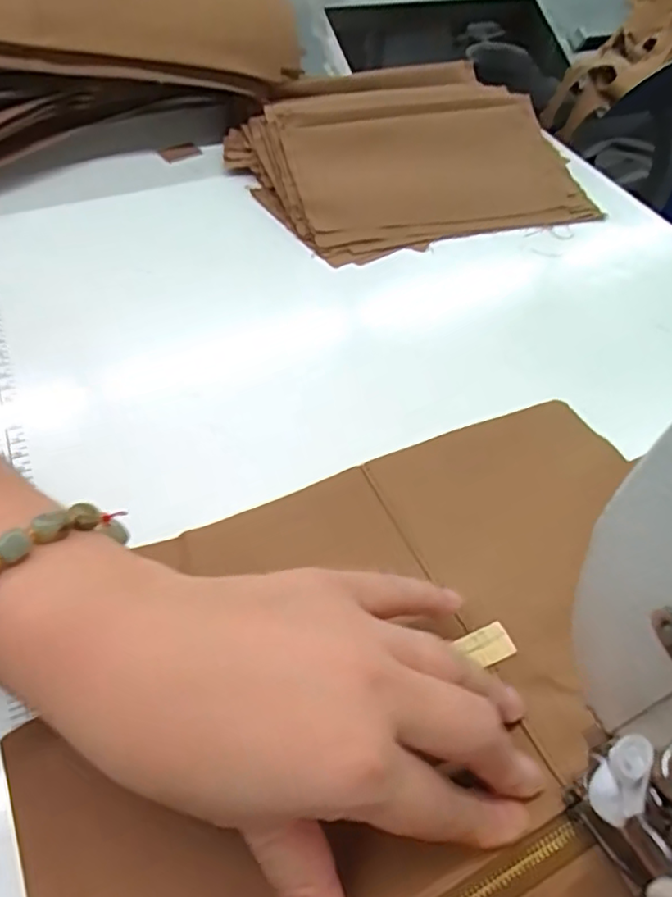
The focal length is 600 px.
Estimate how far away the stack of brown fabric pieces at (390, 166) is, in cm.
48.1
